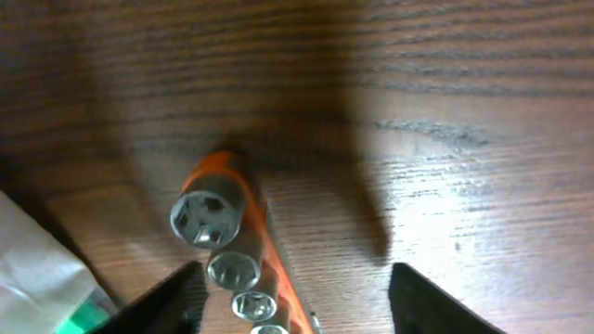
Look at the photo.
### Tell me the distance between the camera and the surface at <242, 218>. Give it in cm. Just the number.
7.8

### Tell me the distance between the camera and the surface at <288, 154>. Give it in cm. Just the number.
8.6

### Tell me the distance between the camera and the surface at <534, 313>. Give it in cm. Just the number.
11.3

### Tell me the distance between the camera and the surface at <458, 164>. Give it in cm. Just the number.
8.7

